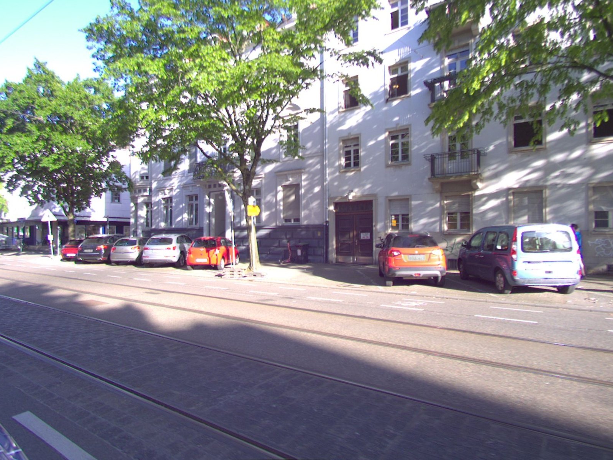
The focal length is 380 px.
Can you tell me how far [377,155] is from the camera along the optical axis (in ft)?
60.4

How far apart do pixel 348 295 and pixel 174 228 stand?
19.5m

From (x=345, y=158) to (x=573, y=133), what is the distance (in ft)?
30.9

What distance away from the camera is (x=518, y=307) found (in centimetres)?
903

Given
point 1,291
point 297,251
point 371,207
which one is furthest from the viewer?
point 371,207

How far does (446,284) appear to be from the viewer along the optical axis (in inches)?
448

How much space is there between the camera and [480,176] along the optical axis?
1528 cm

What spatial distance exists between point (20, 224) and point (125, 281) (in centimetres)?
3017

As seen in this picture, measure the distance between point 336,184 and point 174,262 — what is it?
8881 millimetres

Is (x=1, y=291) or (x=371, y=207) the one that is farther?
(x=371, y=207)

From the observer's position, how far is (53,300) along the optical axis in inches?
364

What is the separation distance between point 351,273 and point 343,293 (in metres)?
4.67

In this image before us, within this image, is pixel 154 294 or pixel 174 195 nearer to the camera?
pixel 154 294

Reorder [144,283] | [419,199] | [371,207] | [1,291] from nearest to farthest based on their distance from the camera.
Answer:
[1,291] → [144,283] → [419,199] → [371,207]

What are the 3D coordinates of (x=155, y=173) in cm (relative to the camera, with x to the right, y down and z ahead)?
(-1149, -420, 2843)

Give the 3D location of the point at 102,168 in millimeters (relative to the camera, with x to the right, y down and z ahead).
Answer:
(-14643, -4308, 26591)

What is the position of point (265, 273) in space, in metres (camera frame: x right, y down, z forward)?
(-1.76, 1.80, 16.09)

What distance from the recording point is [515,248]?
32.1 feet

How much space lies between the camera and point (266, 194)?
22268 mm

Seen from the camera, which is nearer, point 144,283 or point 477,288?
point 477,288

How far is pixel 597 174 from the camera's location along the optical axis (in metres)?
13.8

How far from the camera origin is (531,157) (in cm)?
1490

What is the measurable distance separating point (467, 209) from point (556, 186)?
3.10m
